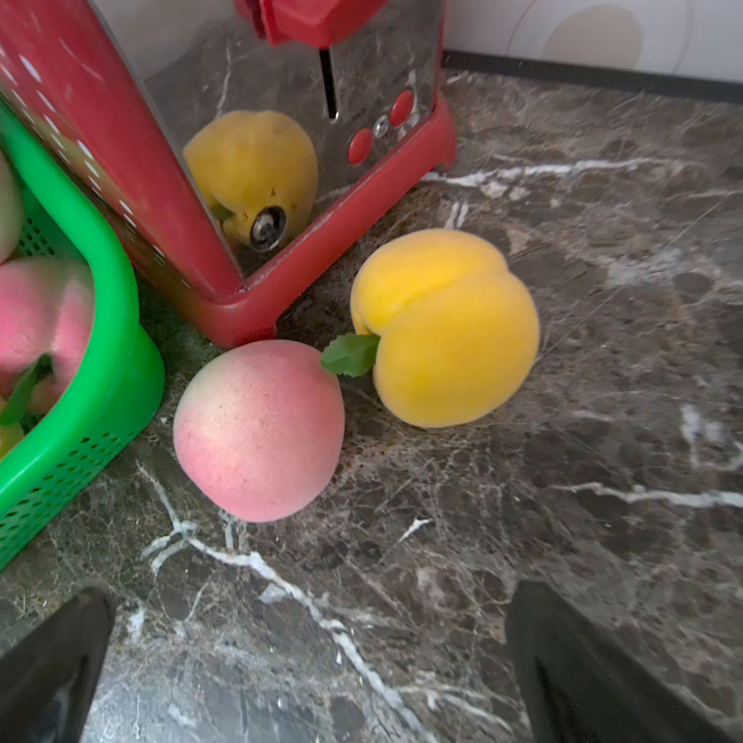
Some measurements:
### Turning the picture 90 degrees clockwise into portrait, which half would hold the pink peach at pixel (23, 313), the bottom or top?
top

### Would a small pan to the right move the green basket at pixel (69, 223) closer to the edge of the picture?
yes

### If you read the photo like a line of English text, does the green basket at pixel (69, 223) come before or after the middle?
before

